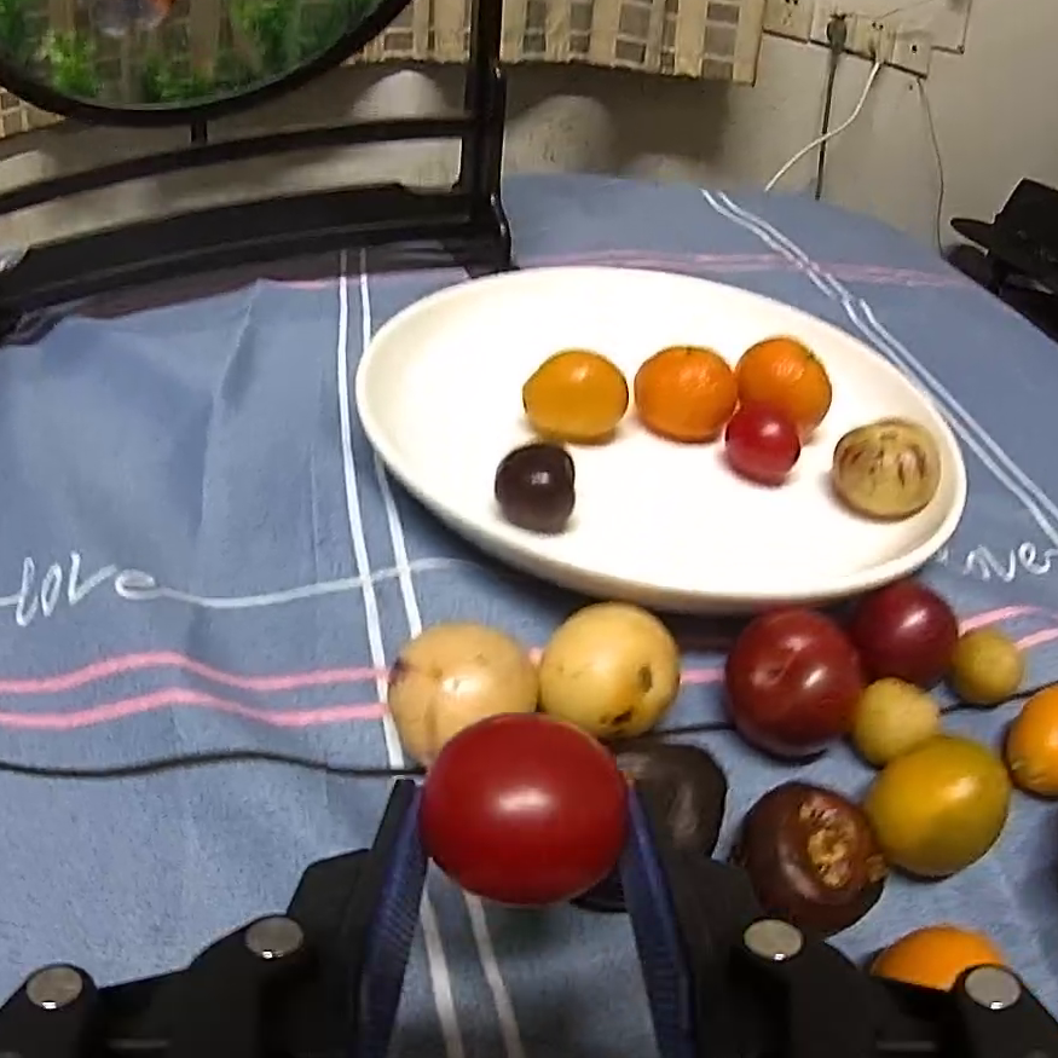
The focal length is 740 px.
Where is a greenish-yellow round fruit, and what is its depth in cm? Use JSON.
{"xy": [938, 805], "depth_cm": 16.3}
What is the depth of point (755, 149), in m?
0.978
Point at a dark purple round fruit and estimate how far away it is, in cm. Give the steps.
Pixel: (536, 485)
Edges: (493, 487), (574, 487)
Span in pixels = 574 - 493 = 81 px
Actual span ≈ 2.7 cm
Depth = focal length × actual span / span in pixels = 740 × 2.7 / 81 = 24.7 cm
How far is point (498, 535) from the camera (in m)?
0.215
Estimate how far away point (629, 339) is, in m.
0.361
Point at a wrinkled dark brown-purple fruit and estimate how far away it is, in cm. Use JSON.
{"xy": [814, 855], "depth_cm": 16.5}
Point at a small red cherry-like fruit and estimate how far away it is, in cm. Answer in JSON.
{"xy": [762, 445], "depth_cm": 27.6}
